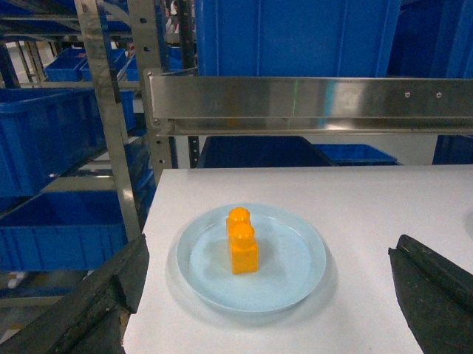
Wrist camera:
| the glossy orange-yellow plastic brick seen at (242, 241) forward offset from the fingertips along the gripper's pointing direction | 0.18 meters |
